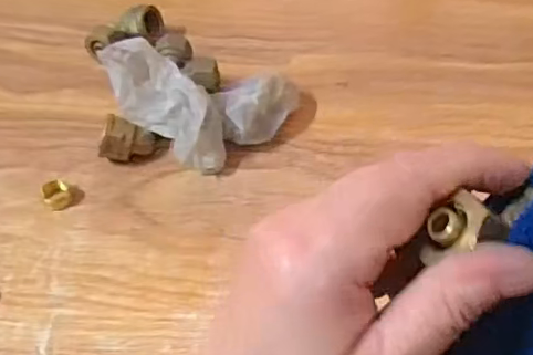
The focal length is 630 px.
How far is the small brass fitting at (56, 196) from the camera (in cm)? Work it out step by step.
Endpoints: (56, 178), (56, 210)
Physical span ≈ 1.9 cm
Apparent span = 210 - 178 = 32 px
Distance from the camera = focal length · physical span / apparent span = 630 · 1.9 / 32 = 37.4 cm
